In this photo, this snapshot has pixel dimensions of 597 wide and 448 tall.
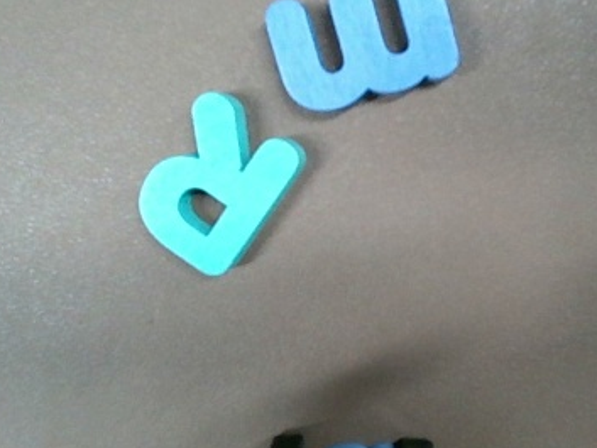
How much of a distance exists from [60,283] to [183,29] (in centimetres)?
6.5

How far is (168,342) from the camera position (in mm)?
158

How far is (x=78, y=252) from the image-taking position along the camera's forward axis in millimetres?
158

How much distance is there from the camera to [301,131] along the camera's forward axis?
14.6 cm

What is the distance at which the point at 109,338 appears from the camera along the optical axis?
160mm

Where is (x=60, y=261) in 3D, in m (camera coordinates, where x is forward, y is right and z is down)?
(0.159, -0.054, 0.009)

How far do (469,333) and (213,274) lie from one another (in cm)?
6.0

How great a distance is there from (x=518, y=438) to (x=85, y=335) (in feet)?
0.345

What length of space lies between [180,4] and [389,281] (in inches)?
2.97

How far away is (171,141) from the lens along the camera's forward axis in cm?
15.1

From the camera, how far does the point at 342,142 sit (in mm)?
145

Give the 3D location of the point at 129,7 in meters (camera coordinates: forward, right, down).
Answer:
(0.149, -0.036, -0.046)

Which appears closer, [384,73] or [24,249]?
[384,73]

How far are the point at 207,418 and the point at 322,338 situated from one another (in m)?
0.034

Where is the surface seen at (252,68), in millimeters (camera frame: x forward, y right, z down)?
(146, -9, -34)

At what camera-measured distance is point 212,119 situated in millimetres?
141

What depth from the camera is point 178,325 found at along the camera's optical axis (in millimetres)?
157

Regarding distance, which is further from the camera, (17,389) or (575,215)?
(17,389)

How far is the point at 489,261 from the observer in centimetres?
14.4

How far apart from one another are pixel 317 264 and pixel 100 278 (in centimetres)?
5.0
